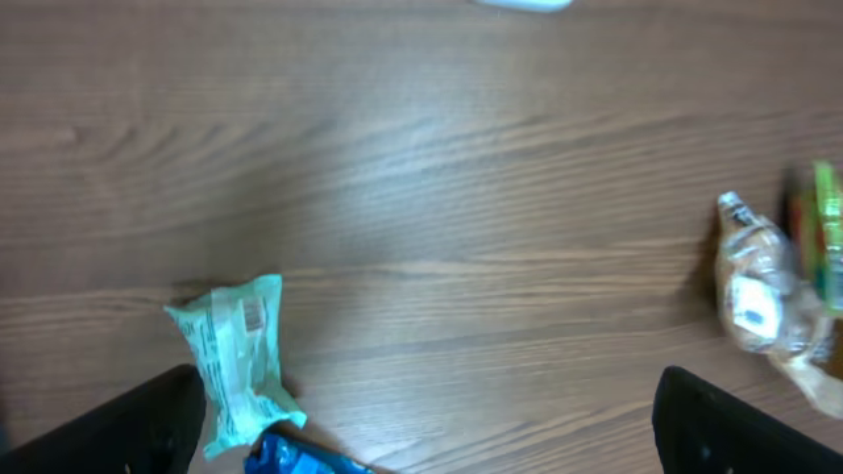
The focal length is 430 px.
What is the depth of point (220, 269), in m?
0.340
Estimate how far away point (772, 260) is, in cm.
42.2
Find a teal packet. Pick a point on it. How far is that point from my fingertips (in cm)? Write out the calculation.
Where the fingertips would meet: pixel (419, 389), depth ≈ 9.5 cm
Teal packet: pixel (227, 323), depth ≈ 31.3 cm
Forward = object depth − fingertip depth = 31.3 − 9.5 = 21.8 cm
Right of the fingertips ≈ -14.4 cm
Down from the fingertips ≈ 2.9 cm
Straight-line distance = √(forward² + right² + down²) = √(21.8² + (-14.4)² + 2.9²) = 26.3 cm
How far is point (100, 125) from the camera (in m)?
0.314
